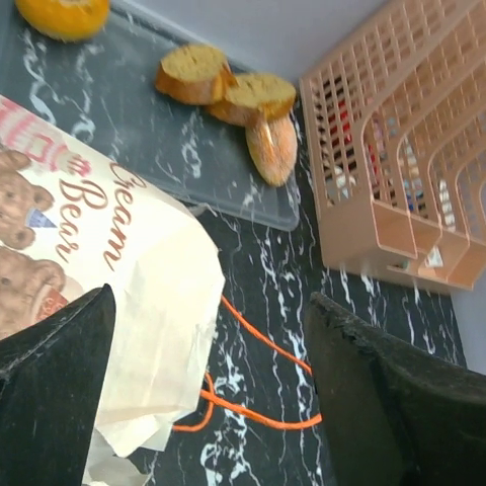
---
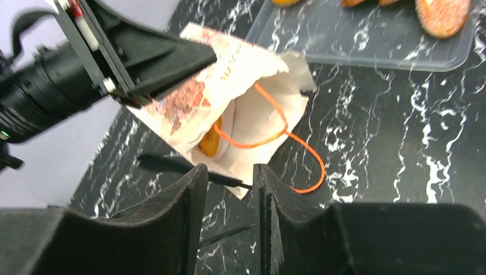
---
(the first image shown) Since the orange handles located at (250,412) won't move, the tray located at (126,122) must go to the right in the image to meet it.
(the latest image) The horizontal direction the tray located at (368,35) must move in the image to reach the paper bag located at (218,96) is left.
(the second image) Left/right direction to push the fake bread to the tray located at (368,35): right.
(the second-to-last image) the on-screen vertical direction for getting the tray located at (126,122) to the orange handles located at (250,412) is down
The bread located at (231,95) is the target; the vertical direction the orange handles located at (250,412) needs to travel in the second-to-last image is up.
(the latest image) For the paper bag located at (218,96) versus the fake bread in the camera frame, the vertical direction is up.
